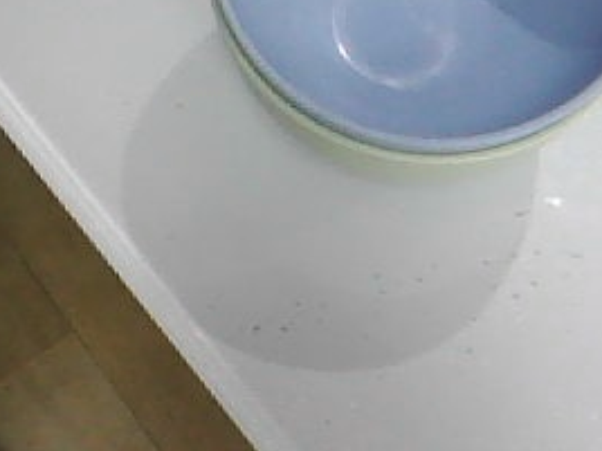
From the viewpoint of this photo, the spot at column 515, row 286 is 37 cm away.
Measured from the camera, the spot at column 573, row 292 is 37 cm away.
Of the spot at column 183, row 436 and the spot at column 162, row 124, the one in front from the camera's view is the spot at column 162, row 124.
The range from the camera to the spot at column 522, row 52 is 37 cm.
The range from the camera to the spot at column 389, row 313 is 37 cm.
